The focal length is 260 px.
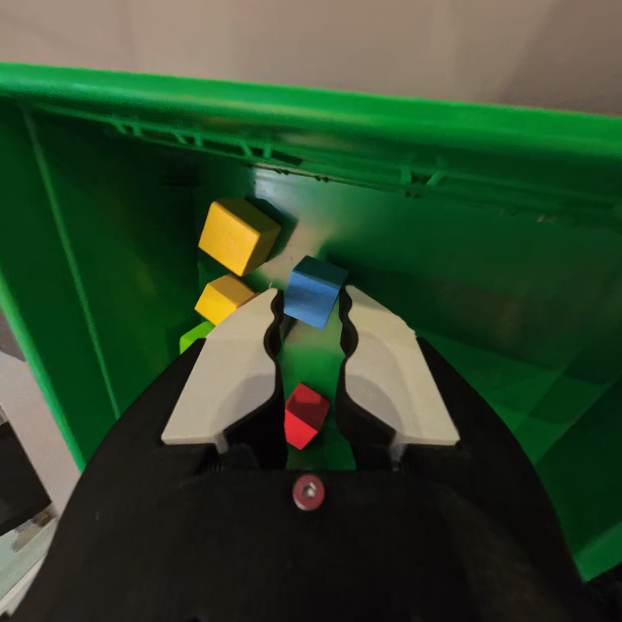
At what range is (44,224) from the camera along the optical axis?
0.353 ft

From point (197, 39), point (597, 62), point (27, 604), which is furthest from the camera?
point (197, 39)

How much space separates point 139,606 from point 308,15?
0.19 metres

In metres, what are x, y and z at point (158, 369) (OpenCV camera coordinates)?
(-0.112, 0.043, 0.192)

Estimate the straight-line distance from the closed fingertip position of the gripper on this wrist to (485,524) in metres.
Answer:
0.11

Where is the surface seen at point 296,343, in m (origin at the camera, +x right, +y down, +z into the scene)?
(-0.011, 0.024, 0.196)

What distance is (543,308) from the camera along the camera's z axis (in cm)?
13.7

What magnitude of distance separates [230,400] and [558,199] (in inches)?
3.93

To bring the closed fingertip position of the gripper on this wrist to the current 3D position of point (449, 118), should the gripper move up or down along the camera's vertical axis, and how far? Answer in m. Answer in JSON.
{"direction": "up", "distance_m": 0.020}

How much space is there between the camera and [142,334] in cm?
16.8

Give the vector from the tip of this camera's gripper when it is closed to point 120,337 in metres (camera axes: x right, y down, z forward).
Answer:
(-0.113, 0.026, 0.011)

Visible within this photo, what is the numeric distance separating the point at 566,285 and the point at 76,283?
23.9 cm

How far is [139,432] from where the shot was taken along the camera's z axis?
63 mm

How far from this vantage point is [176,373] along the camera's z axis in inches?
3.09

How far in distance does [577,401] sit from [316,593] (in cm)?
19.0

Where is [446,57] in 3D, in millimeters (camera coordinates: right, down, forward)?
(57, -106, 109)

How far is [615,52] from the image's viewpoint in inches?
3.75

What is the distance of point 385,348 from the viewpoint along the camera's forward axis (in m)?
0.09

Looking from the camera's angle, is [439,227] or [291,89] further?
[439,227]

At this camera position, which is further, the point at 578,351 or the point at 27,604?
the point at 578,351

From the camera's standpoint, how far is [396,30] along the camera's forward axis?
0.363 feet

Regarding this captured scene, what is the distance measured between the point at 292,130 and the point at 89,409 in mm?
184

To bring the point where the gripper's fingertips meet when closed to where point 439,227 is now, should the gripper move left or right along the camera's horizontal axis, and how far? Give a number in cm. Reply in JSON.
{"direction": "right", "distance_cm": 6.6}

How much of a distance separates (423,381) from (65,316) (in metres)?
0.16

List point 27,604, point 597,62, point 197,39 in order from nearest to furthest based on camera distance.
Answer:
point 27,604, point 597,62, point 197,39

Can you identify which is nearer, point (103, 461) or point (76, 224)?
point (103, 461)

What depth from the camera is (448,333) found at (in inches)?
6.19
